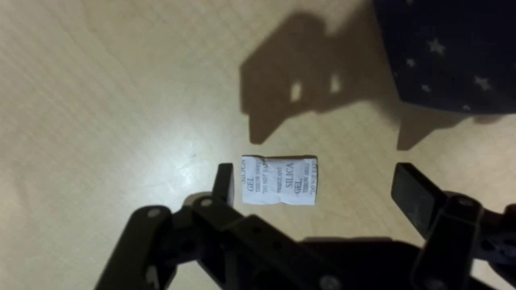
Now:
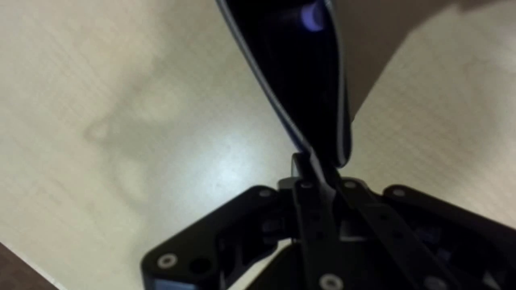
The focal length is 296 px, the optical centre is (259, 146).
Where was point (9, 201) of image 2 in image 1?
out of view
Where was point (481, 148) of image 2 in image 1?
out of view
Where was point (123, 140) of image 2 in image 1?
[46, 93]
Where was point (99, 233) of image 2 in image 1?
[1, 269]
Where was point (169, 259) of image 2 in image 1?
on the gripper
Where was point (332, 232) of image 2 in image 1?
on the gripper
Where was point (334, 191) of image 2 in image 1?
on the gripper
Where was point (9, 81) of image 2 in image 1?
out of view
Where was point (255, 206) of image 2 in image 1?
on the gripper
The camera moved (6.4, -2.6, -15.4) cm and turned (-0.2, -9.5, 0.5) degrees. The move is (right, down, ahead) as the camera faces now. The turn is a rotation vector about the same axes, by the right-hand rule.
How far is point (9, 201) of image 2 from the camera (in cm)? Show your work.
In image 1: out of view, so can't triangulate
Depth ≈ 43.6 cm
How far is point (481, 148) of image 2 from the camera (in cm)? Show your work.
In image 1: out of view, so can't triangulate
Depth ≈ 27.9 cm
